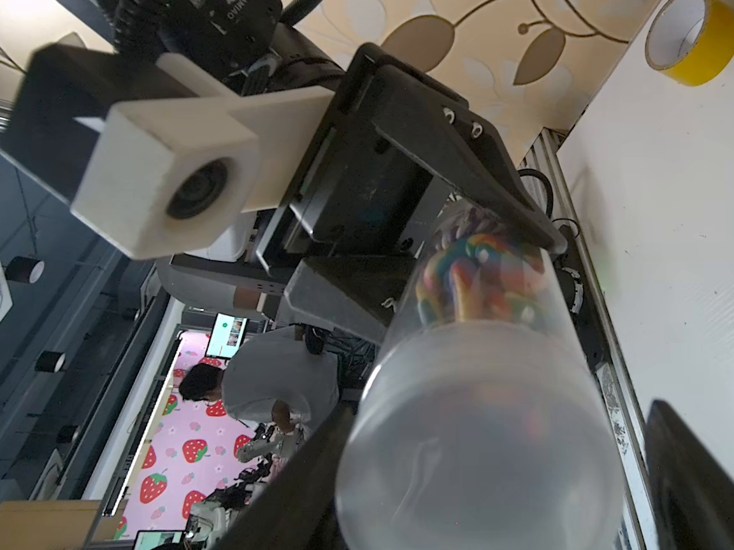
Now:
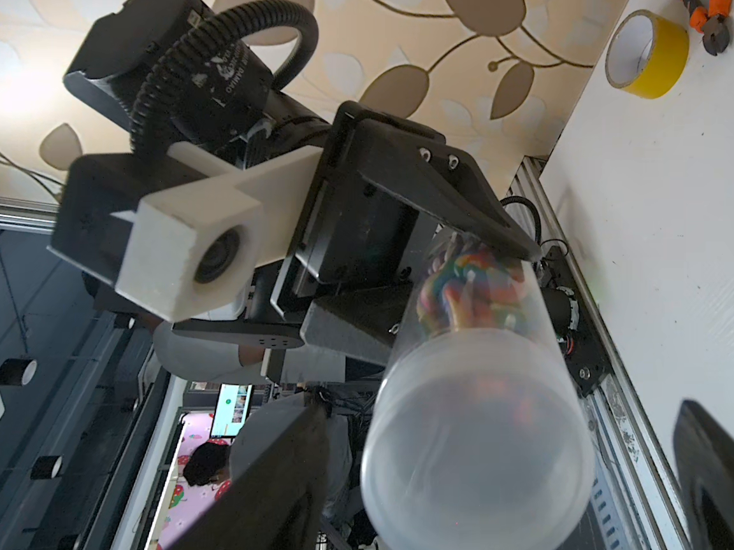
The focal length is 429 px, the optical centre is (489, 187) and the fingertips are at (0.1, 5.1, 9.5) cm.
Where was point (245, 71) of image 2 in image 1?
out of view
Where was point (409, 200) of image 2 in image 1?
[425, 163]
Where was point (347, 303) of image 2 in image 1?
[340, 267]
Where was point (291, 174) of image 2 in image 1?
[295, 113]
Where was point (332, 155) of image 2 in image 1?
[345, 100]
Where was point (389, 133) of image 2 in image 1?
[412, 85]
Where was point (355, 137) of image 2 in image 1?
[373, 84]
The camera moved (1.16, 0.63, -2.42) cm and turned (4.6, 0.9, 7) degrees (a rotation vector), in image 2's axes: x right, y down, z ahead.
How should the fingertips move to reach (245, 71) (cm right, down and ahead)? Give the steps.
Match in image 1: out of view, so can't triangulate
Depth by eye: about 22.7 cm
Right of the camera: about -13.0 cm
Down from the camera: about -5.7 cm
From the fingertips = (right, down, depth) - fingertips = (-13.0, -5.7, 22.7) - (0.1, 5.1, 9.5) = (-13.1, -10.8, 13.2) cm
Would closing now pinch that exact spot? no
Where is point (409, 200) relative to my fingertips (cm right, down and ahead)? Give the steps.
Match in image 1: (425, 163)
Lens distortion: small
Without the rotation = (425, 163) rotated by (-4.6, -0.9, -7) degrees = (418, 206)
Parallax in x = 418 - 409 = 9 px, too small to triangulate
Depth by eye: about 16.7 cm
Right of the camera = (x - centre x) * depth / focal length = (409 - 489) * 16.7 / 429 = -3.1 cm
Down from the camera = (y - centre y) * depth / focal length = (200 - 187) * 16.7 / 429 = 0.5 cm
From the fingertips = (right, down, depth) - fingertips = (-3.1, 0.5, 16.7) - (0.1, 5.1, 9.5) = (-3.2, -4.6, 7.2) cm
Would closing now pinch that exact spot? no
